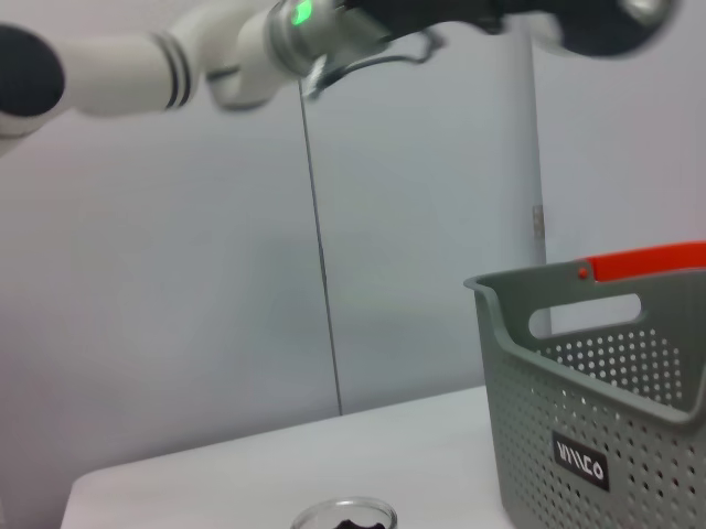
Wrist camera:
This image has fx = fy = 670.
**How far away from the viewer does point (x=56, y=213) sit? A rough figure will do.**
approximately 75 centimeters

**Of the two, point (x=430, y=454) and point (x=273, y=238), which is closest to the camera?**
point (x=430, y=454)

**Where along the depth axis is point (x=632, y=236), counting from the camera? A rough figure will do.**
approximately 73 centimeters

**Find the distance between point (x=450, y=457) and the camera. A rough figure will do.**
approximately 69 centimeters

**How far is it from point (x=680, y=269) over to point (x=224, y=498)? A rough figure will do.**
approximately 48 centimeters

**What is the true 3D distance from point (x=430, y=454) to point (x=632, y=236)? A rough figure will do.**
approximately 32 centimeters

**I need to know: is point (x=224, y=498) over 100 centimeters from the camera? (yes/no)**
no

